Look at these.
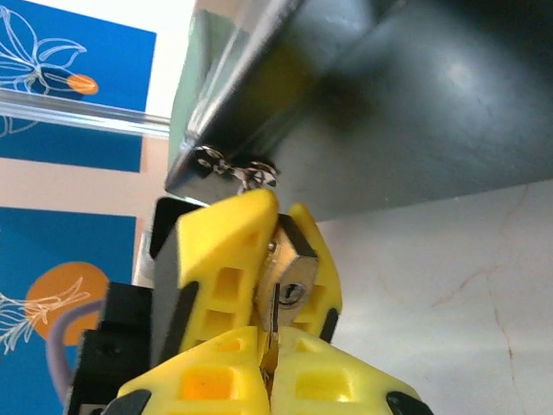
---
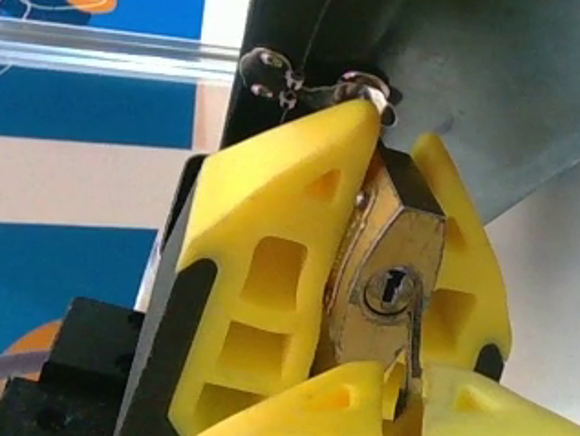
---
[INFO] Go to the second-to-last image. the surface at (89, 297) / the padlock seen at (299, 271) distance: 0.75 m
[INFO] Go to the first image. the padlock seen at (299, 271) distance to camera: 0.11 m
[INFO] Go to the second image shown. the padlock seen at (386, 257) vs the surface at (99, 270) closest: the padlock seen at (386, 257)
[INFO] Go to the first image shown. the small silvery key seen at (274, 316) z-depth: 0.11 m
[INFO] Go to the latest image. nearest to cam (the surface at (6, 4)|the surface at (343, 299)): the surface at (343, 299)
